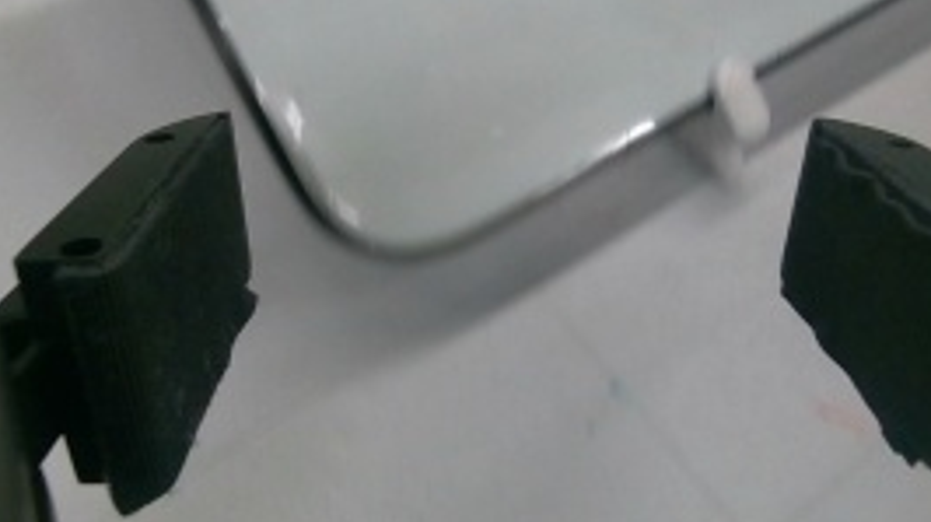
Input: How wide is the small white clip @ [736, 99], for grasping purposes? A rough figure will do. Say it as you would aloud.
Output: fifteen millimetres
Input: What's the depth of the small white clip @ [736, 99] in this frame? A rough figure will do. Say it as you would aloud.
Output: two hundred six millimetres
